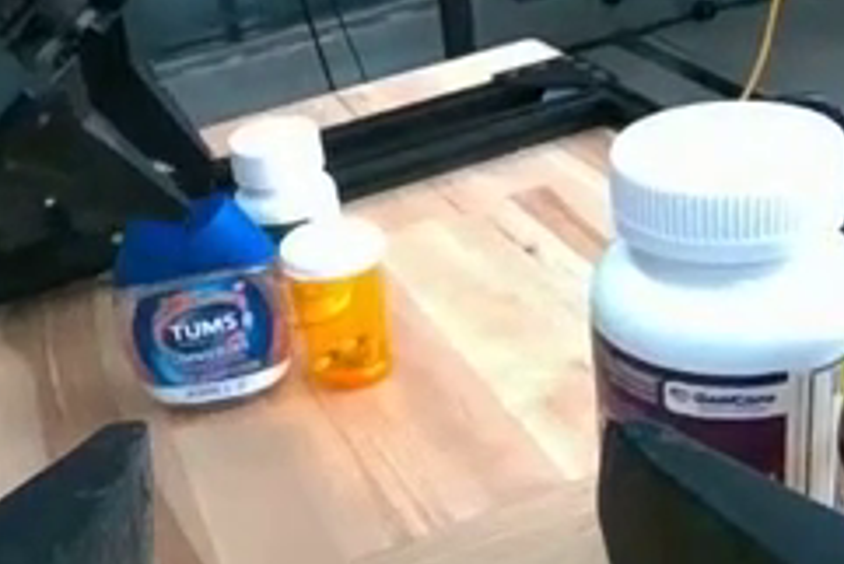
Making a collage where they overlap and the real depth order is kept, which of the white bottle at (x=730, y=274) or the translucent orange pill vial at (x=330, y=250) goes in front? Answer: The white bottle
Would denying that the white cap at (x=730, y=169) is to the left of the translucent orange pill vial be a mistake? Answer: No
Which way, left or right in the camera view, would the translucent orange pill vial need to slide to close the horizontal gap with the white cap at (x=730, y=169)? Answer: Right
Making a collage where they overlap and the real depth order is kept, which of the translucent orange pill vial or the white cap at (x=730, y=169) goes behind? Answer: The translucent orange pill vial
